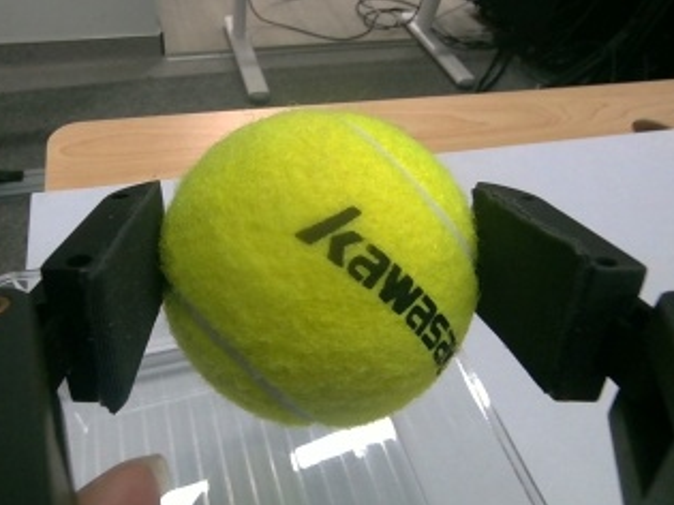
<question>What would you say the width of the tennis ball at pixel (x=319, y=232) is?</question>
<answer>About 5.4 centimeters</answer>
